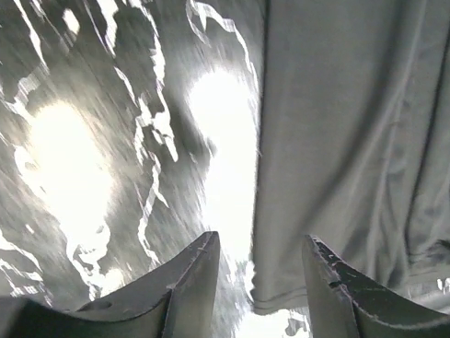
Question: How much approach distance remains between the fingertips and the black cloth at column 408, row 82 (millimetres)? A rough figure will do.
Answer: 152 millimetres

Question: Which direction and how far sideways to align the fingertips with the black cloth (millimetres)? A rough figure will do.
Answer: 105 millimetres right

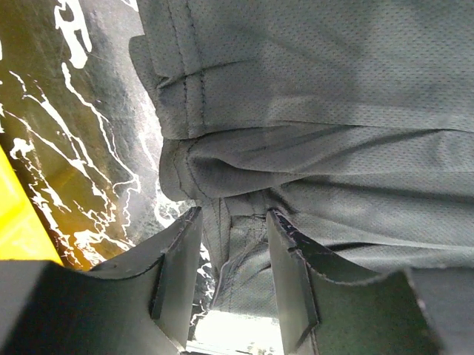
Question: How much approach distance remains between the fingertips and the yellow bin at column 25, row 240 (millimetres)? A rough figure will do.
Answer: 8 millimetres

Question: Which direction and how far sideways to align the fingertips with the yellow bin (millimetres)? A rough figure will do.
Answer: 138 millimetres left

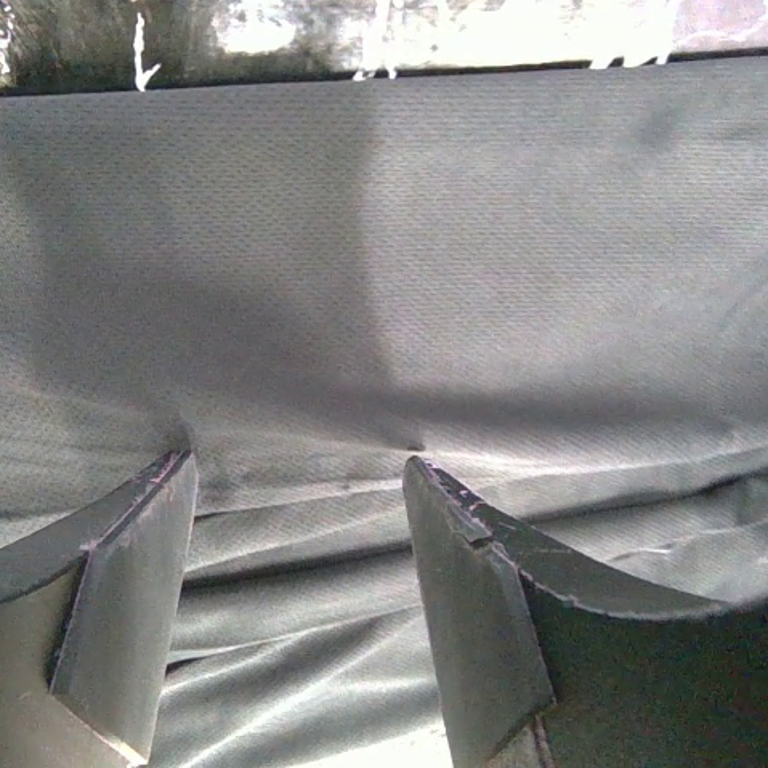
Question: How much approach distance remains between the fingertips and the cloth at column 531, row 279 (millimetres)? A rough figure will do.
Answer: 37 millimetres

Question: Which direction and how far sideways to align the fingertips with the cloth at column 531, row 279 (millimetres)? A rough figure will do.
Answer: 56 millimetres right

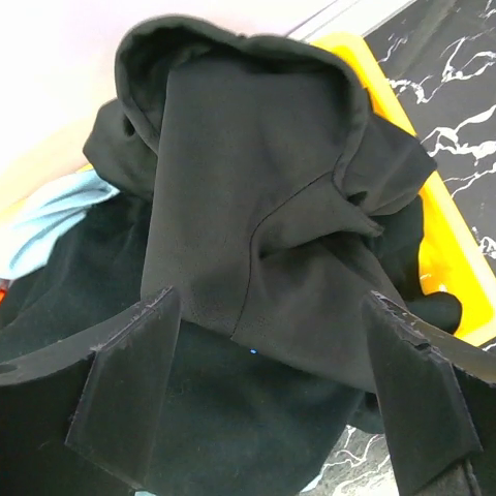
Question: How much approach distance remains between the fingertips and the yellow bin at column 454, row 268 (millimetres)? A rough figure will do.
Answer: 110 millimetres

Question: Which direction and how far sideways to align the fingertips with the cloth at column 18, row 250 (millimetres)? A rough figure will do.
Answer: 168 millimetres left

